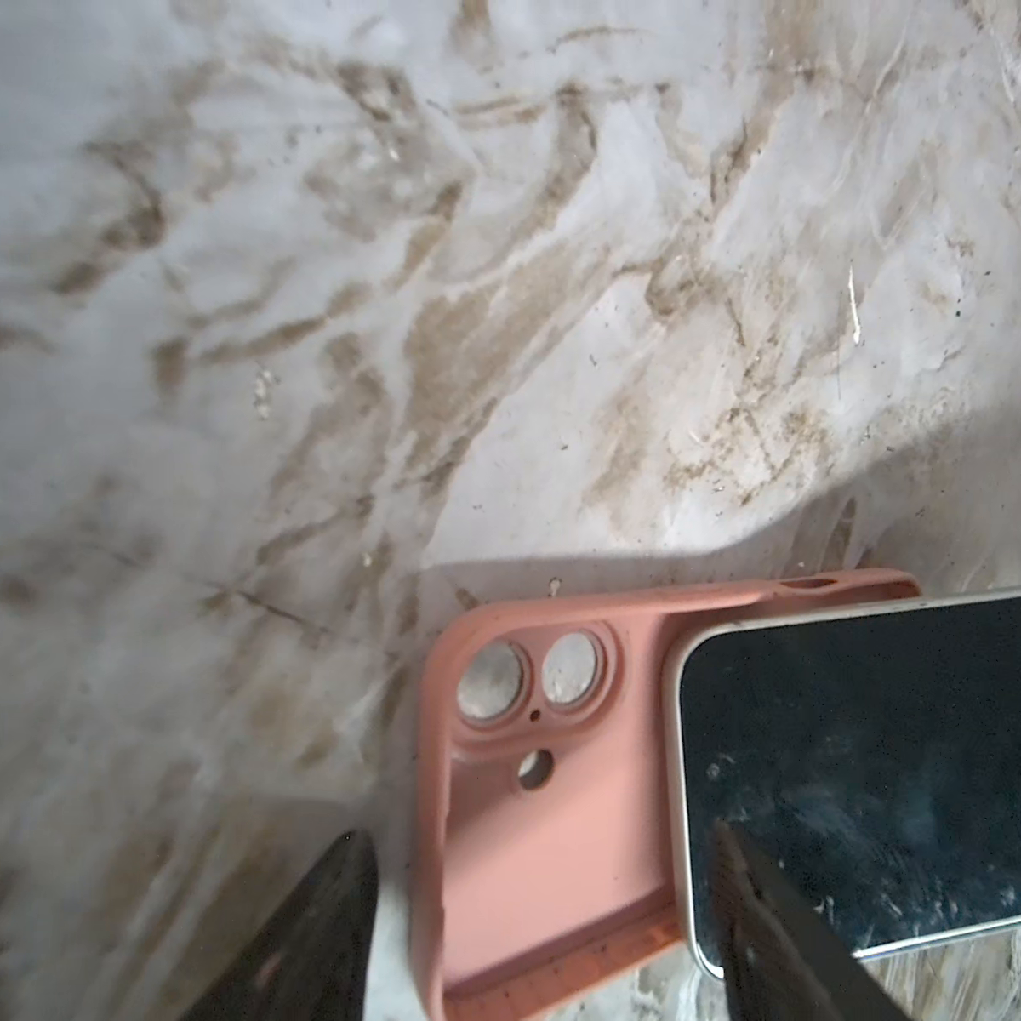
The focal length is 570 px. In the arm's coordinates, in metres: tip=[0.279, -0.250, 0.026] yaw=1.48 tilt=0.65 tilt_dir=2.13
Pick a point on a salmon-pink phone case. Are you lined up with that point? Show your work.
Salmon-pink phone case: pixel (545, 909)
Spot straight below the gripper: (492, 819)
Error right in the picture ≈ 0.012 m
Error up in the picture ≈ -0.022 m
Picture right, in the arm's axes = (cos(yaw), sin(yaw)) = (cos(1.48), sin(1.48)) = (0.091, 0.996)
Picture up, in the arm's axes = (-sin(yaw), cos(yaw)) = (-0.996, 0.091)
Move = error right × picture right + error up × picture up = 0.012 × (0.091, 0.996) + (-0.022) × (-0.996, 0.091) = (0.023, 0.010) m
New position = tip + move = (0.279, -0.250) + (0.023, 0.010) = (0.302, -0.240) m
Length of the move = √(0.023² + 0.010²) = 0.025 m
Lined up (within 0.02 m)? 0.025 ≥ 0.02, so no
